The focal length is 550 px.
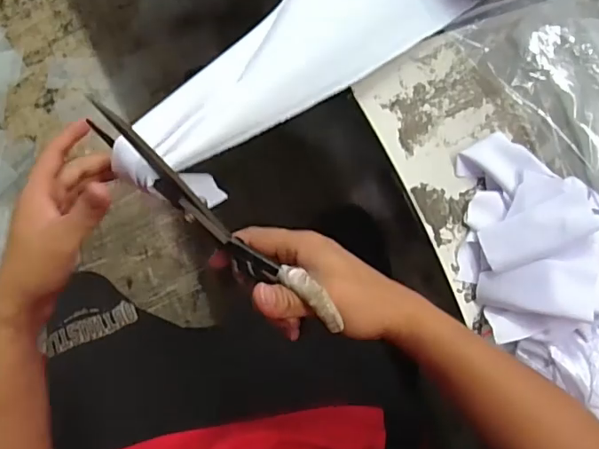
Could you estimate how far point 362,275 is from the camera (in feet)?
1.249

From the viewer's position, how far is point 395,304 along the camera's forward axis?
1.251ft

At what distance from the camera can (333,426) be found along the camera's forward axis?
49.0 cm

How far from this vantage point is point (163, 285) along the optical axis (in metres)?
1.205

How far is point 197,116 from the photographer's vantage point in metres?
0.403

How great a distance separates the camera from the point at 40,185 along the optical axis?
0.366m
